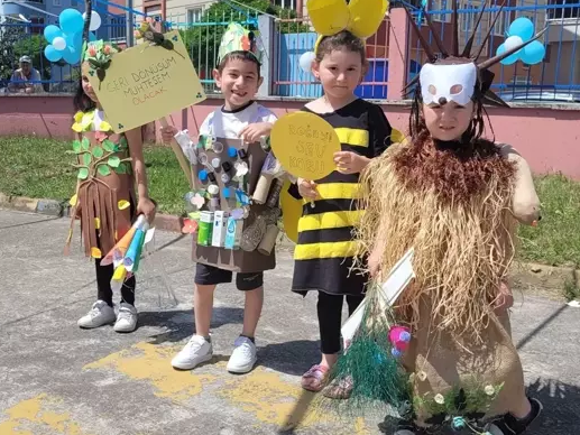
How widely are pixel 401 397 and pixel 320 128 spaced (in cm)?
108

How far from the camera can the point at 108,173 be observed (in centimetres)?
364

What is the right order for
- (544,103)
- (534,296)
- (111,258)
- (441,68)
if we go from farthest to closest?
(544,103)
(534,296)
(111,258)
(441,68)

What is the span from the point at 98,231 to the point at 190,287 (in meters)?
1.14

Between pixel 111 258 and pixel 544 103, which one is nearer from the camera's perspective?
pixel 111 258

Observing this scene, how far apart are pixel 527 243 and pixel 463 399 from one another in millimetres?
2900

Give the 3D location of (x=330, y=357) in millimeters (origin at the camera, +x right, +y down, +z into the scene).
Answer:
(187, 648, 3045)

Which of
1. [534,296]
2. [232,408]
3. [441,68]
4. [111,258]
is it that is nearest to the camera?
[441,68]

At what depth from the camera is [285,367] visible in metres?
3.32

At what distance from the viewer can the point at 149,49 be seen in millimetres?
3026

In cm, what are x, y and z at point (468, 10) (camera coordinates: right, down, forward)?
(222, -257, 814)

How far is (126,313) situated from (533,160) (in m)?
5.41

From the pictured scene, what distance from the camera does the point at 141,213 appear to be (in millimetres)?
3614

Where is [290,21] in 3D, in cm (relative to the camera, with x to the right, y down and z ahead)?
(0, -302, 1020)

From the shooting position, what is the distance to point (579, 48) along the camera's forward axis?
847 cm

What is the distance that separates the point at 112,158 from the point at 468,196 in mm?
2104

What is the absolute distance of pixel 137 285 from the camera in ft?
15.3

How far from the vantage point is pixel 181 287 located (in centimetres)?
470

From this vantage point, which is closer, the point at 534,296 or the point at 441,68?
the point at 441,68

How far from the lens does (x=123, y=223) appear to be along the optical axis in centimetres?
370

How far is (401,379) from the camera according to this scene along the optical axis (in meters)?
2.41

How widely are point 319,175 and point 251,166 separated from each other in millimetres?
541

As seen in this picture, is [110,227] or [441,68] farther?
[110,227]
